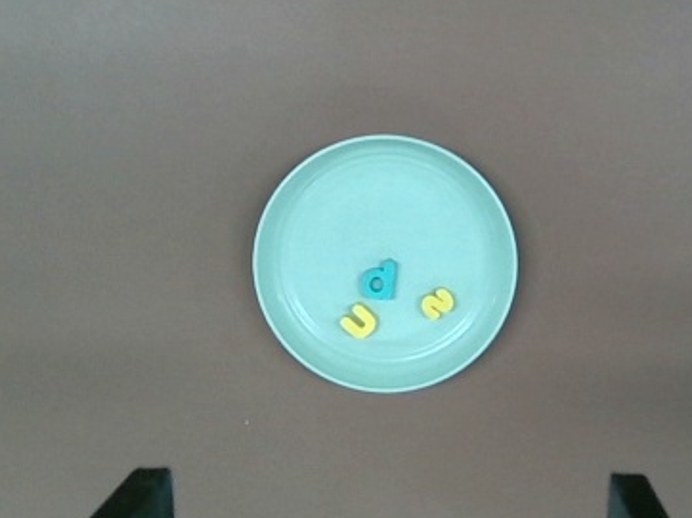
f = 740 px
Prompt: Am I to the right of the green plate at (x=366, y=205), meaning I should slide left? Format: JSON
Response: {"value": true}

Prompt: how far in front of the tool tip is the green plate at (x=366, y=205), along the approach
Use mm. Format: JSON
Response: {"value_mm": 409}

